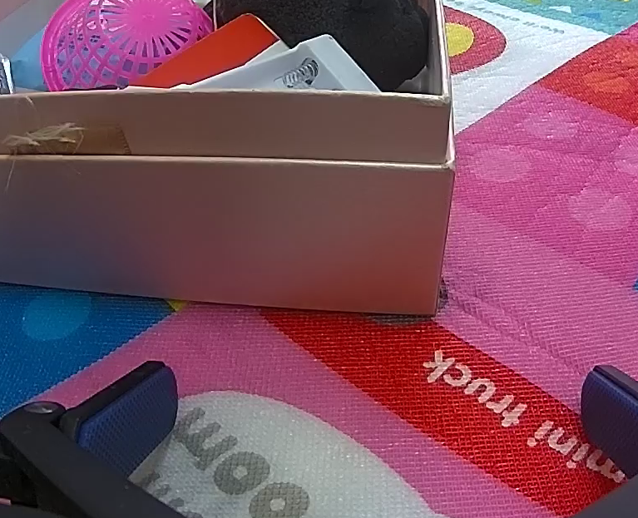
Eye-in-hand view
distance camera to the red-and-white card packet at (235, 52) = 21 cm
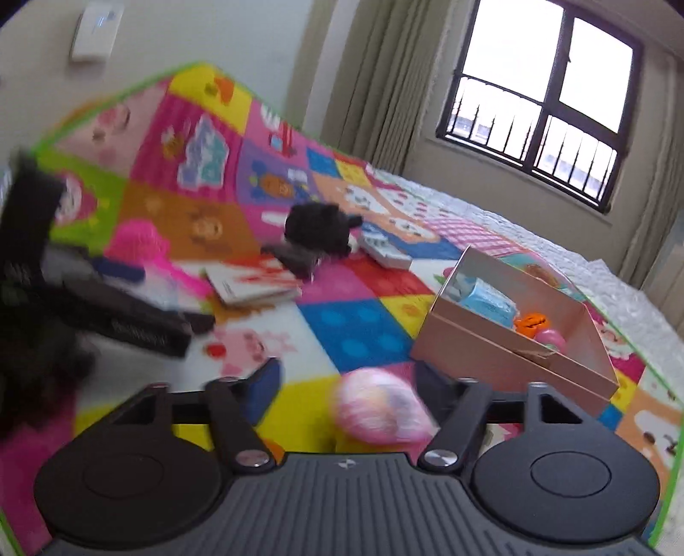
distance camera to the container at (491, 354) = 24 cm
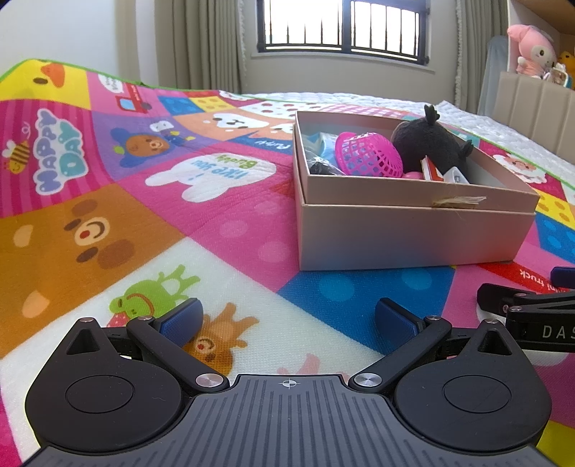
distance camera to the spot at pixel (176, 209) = 25 cm
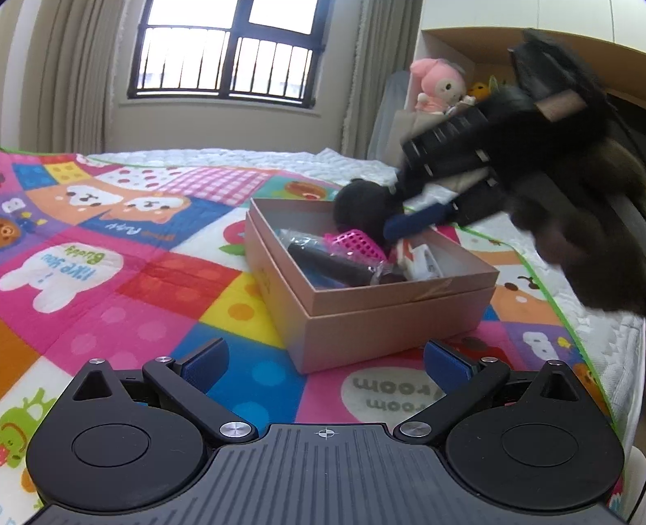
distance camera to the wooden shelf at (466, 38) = 121 cm
